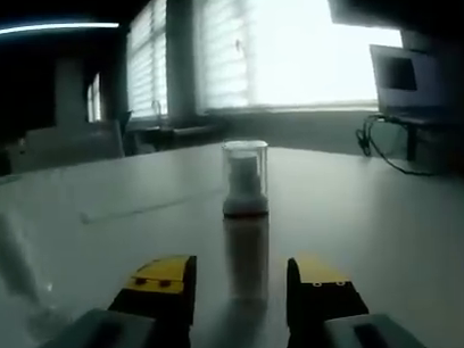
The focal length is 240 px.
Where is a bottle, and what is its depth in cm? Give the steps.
Location: (247, 180)
Edge pixels: (227, 179), (266, 179)
Apparent size = 266 - 227 = 39 px
Actual size ~ 2.3 cm
Distance from the camera = focal length * actual size / apparent size = 240 * 2.3 / 39 = 14.2 cm
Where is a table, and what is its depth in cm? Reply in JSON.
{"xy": [407, 234], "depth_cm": 22.6}
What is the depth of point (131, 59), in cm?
322.2
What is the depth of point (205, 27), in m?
1.917
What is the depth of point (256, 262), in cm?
14.2
